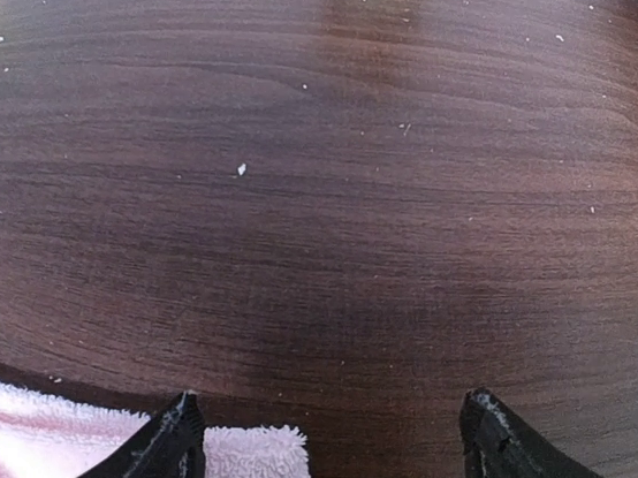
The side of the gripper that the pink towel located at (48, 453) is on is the left.
